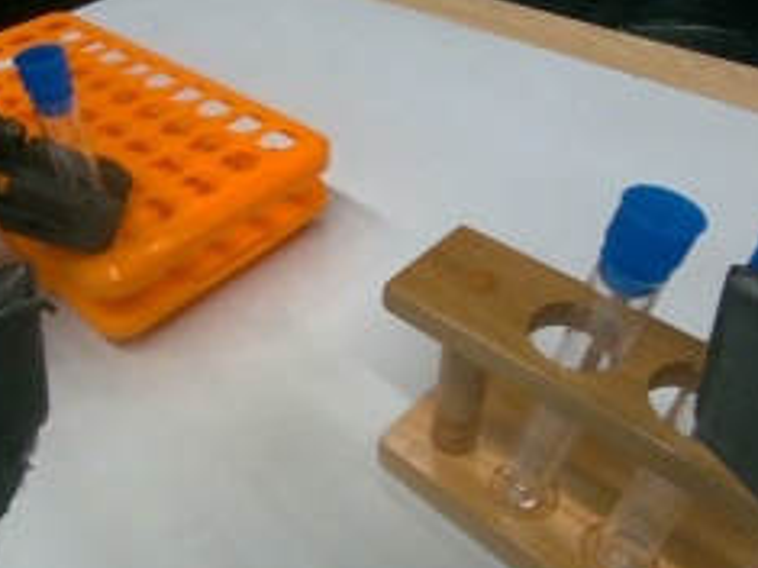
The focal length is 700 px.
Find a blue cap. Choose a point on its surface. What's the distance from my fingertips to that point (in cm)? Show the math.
Where the fingertips would meet: pixel (353, 307), depth ≈ 11.2 cm
Blue cap: pixel (659, 224), depth ≈ 13.5 cm
Forward = object depth - fingertip depth = 13.5 - 11.2 = 2.3 cm
Right of the fingertips ≈ 6.1 cm
Down from the fingertips ≈ -1.4 cm
Total distance = √(forward² + right² + down²) = √(2.3² + 6.1² + (-1.4)²) = 6.7 cm
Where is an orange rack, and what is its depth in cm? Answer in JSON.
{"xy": [227, 166], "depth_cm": 30.3}
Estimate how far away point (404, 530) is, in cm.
22.1
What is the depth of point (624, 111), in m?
0.396
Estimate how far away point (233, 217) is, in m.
0.279
